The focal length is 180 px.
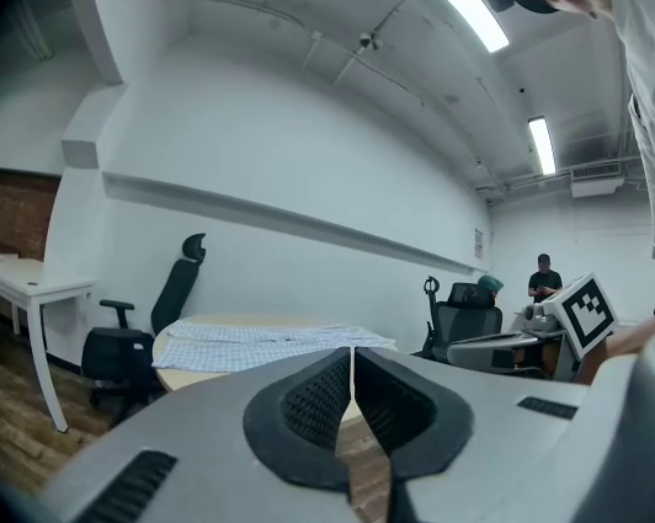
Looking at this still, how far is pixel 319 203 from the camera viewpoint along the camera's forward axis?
5.112 feet

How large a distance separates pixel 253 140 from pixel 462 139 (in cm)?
265.3

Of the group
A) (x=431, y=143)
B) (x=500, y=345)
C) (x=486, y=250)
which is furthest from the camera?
(x=486, y=250)

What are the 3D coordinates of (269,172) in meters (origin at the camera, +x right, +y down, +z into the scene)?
(-0.474, -0.693, 1.380)

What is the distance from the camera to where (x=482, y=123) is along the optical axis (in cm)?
171.5

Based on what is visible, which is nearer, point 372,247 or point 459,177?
point 372,247

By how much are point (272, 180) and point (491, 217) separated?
459.9cm

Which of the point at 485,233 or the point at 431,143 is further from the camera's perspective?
the point at 485,233

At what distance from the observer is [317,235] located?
1.693 m

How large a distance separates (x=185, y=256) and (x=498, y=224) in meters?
5.220

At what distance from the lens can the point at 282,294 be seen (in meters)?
1.543

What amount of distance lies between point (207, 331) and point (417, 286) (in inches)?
90.97

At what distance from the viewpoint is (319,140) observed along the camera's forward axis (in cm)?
156.5

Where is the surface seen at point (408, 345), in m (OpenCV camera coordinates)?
(1.022, 1.105, 2.175)

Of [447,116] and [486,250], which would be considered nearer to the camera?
[447,116]

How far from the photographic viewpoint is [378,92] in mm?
1700

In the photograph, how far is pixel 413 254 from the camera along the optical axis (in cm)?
224.8

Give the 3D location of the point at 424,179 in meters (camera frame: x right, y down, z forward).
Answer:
(1.302, -1.138, 2.209)

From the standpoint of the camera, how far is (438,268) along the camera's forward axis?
8.167 feet

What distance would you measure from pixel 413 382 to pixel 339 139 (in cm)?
203.6

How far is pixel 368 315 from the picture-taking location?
6.280ft

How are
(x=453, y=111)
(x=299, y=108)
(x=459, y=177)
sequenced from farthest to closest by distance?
(x=459, y=177) → (x=453, y=111) → (x=299, y=108)

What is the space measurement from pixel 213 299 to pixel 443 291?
9.525 ft
